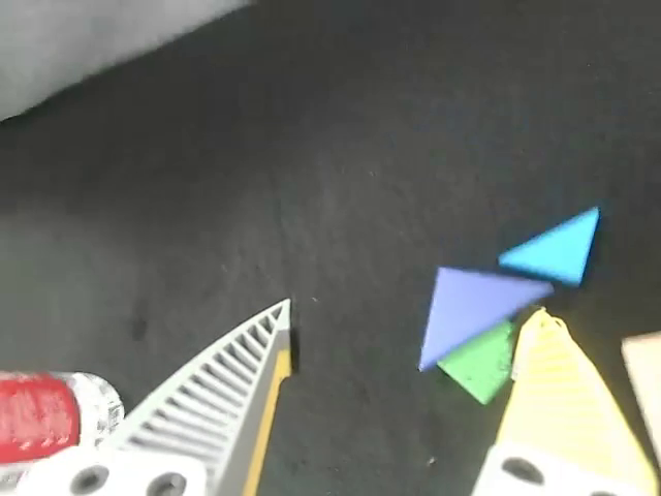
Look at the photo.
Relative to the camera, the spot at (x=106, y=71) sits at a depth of 358 mm.
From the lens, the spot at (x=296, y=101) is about 288 mm away.
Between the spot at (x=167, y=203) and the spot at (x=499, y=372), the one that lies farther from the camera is the spot at (x=167, y=203).
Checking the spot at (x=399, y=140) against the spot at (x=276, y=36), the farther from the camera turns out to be the spot at (x=276, y=36).
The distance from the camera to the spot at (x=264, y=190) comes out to 278 mm.
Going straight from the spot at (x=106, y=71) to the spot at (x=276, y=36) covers 142 mm.
